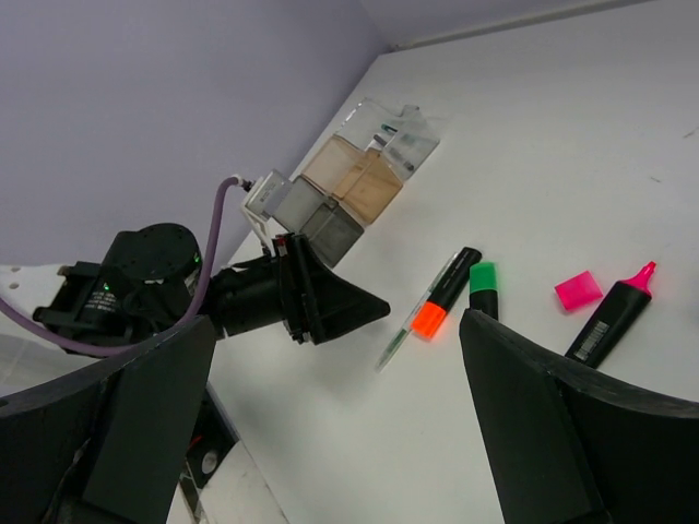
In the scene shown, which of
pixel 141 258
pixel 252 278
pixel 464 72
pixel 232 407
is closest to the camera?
pixel 141 258

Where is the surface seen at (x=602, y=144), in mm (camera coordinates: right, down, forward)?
(248, -119, 422)

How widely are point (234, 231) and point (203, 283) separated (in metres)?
0.54

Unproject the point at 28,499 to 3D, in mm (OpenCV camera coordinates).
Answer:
(-49, 36, 66)

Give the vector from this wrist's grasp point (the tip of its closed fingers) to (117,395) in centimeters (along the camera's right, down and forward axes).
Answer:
(-4.3, 0.8, -6.1)

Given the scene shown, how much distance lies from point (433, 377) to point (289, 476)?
19.6 centimetres

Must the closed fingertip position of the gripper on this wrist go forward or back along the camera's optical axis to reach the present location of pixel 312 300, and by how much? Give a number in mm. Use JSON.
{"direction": "forward", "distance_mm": 235}

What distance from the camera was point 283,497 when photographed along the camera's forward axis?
45.4cm

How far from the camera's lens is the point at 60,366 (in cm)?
48.6

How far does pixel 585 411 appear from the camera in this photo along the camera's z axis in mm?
70

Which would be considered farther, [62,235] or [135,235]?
[62,235]

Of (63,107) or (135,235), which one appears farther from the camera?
(63,107)

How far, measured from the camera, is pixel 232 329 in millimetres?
382

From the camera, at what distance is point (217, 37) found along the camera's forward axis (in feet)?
2.45

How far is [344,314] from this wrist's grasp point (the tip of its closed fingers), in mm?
260

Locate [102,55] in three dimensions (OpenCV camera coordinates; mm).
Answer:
(-393, -332, 672)

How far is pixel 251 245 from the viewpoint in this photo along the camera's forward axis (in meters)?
0.82

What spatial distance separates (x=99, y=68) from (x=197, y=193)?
0.810 ft

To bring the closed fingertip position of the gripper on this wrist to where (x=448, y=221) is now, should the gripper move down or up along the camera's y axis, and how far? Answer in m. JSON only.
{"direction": "up", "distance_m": 0.071}

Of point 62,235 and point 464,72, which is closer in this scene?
point 464,72

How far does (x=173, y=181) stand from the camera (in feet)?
2.55

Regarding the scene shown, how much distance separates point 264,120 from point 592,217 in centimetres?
63.4

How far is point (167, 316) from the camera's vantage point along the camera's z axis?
341mm

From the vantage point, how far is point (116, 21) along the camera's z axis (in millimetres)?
669

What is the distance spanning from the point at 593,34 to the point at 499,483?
0.58 metres

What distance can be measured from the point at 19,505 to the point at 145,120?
2.562ft

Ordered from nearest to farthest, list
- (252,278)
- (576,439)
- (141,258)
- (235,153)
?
(576,439)
(141,258)
(252,278)
(235,153)
